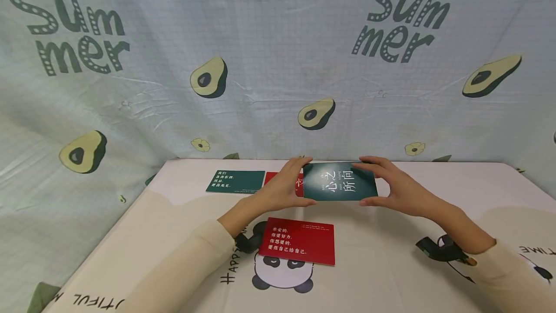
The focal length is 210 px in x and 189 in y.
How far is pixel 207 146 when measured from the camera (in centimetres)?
61.2

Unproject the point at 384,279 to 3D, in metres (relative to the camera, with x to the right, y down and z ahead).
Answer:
(0.179, 0.235, 0.359)

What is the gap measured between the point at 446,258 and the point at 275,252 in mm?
284

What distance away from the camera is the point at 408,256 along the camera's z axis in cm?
38.7

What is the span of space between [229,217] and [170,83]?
1.209 ft

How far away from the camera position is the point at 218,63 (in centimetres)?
46.1

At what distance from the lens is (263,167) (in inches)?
23.71

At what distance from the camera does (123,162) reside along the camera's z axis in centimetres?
49.0

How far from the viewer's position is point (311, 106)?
525 mm

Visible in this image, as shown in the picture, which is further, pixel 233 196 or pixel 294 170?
pixel 233 196

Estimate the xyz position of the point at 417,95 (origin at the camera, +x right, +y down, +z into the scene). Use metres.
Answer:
(0.320, -0.160, 0.487)

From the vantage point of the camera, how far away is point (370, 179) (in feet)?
1.379

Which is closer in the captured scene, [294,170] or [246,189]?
[294,170]

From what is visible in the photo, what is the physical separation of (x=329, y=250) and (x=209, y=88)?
47.1 centimetres

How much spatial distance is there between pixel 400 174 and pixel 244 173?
15.10 inches

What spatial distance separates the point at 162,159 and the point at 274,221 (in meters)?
0.402

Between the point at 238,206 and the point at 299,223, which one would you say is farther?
the point at 299,223

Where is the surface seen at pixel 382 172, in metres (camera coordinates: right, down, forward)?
(0.191, 0.031, 0.387)

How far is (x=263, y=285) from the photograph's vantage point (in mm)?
354

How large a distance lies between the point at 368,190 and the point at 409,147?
271 millimetres

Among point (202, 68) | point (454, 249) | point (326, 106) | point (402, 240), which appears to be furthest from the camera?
point (326, 106)

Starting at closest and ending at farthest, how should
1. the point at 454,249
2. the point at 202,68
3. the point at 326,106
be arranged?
the point at 454,249
the point at 202,68
the point at 326,106

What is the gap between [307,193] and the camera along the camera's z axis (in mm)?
425
